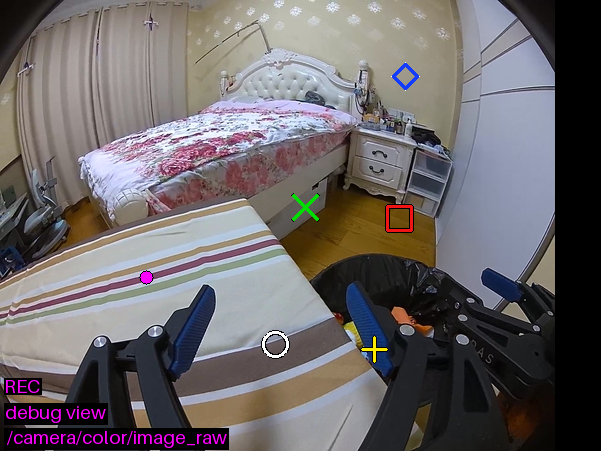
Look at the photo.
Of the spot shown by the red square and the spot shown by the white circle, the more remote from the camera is the spot shown by the red square.
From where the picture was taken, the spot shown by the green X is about 1.338 m away.
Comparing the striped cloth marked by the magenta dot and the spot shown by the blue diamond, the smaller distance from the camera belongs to the striped cloth marked by the magenta dot.
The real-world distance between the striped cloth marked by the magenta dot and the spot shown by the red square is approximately 1.676 m.
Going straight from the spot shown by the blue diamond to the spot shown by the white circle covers 2.195 m.
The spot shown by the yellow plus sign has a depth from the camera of 0.074 m.
